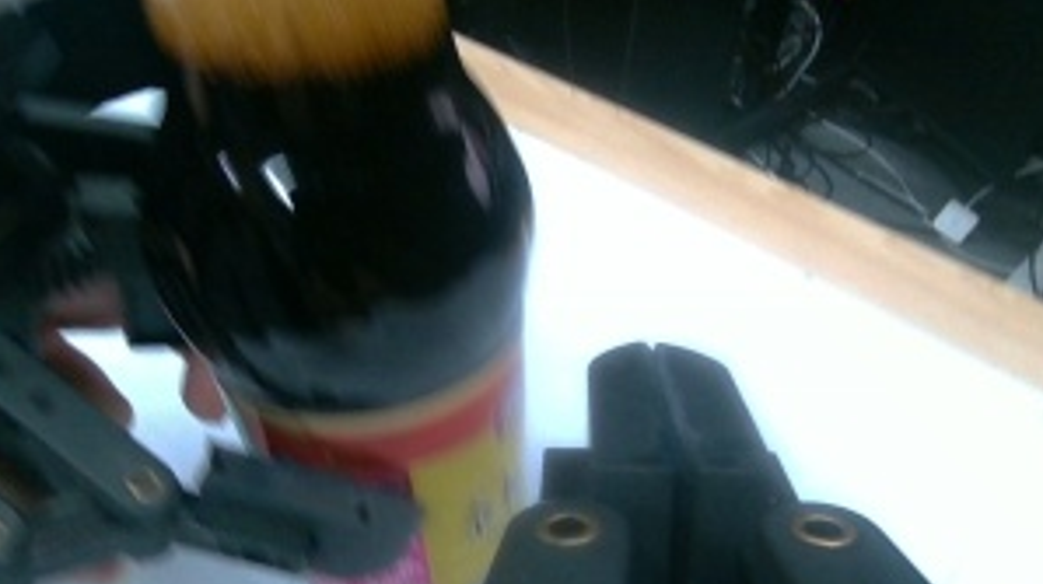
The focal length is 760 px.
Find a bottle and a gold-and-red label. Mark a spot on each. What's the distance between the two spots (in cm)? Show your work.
Bottle: pixel (341, 250), depth ≈ 11.0 cm
Gold-and-red label: pixel (435, 449), depth ≈ 13.8 cm
Difference in the image plane ≈ 3.2 cm
Depth difference = 13.8 - 11.0 = 2.8 cm
Straight-line distance = √(difference in the image plane² + depth difference²) = √(3.2² + 2.8²) = 4.3 cm
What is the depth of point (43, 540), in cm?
11.8
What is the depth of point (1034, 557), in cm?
27.4
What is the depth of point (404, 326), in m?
0.118
